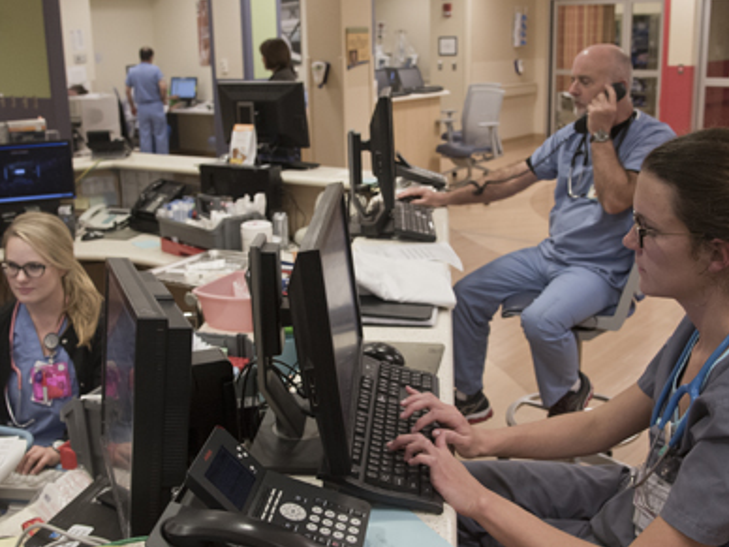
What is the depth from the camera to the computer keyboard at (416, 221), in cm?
320.5
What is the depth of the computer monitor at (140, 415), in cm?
115.8
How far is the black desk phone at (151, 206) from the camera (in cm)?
414.8
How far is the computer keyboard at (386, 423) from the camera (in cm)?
139.0
